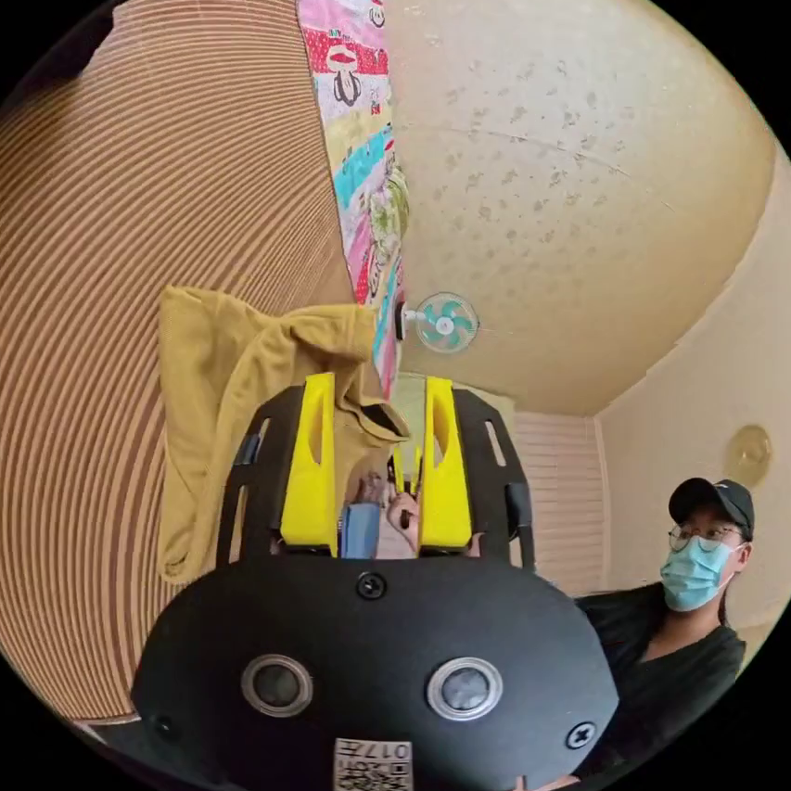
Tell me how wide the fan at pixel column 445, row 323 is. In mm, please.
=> Around 368 millimetres, I'd say.
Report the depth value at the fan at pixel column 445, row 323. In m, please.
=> I'd estimate 1.502 metres.
